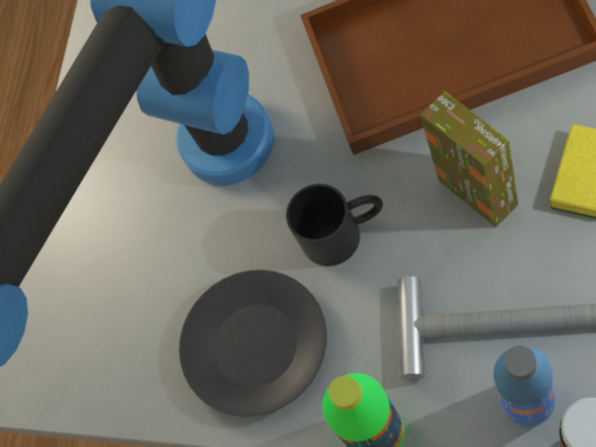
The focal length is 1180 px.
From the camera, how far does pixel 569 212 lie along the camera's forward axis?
51.67 inches

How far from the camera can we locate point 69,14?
2.503 meters

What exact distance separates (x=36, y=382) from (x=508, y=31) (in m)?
0.698

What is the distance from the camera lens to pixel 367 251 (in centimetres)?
135.2

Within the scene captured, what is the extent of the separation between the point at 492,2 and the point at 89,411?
0.684 metres

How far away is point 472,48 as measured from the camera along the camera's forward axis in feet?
4.660

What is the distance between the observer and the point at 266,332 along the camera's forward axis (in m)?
1.337

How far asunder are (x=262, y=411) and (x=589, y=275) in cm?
38.6

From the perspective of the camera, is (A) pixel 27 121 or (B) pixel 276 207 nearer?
(B) pixel 276 207

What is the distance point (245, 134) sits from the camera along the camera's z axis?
1.404m

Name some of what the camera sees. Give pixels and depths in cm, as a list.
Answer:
- plate [252,343]: 133.6 cm
- bottle [361,413]: 113.0 cm

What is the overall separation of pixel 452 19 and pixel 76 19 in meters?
0.503

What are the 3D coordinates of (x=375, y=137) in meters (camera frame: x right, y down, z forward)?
(0.091, -0.101, 1.383)

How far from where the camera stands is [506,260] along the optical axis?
1.310 m

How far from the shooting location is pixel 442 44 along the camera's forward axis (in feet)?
4.699

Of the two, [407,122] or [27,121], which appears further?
[27,121]

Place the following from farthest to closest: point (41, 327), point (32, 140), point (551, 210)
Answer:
point (41, 327)
point (551, 210)
point (32, 140)

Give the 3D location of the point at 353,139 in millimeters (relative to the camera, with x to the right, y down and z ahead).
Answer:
(65, -98, 1378)
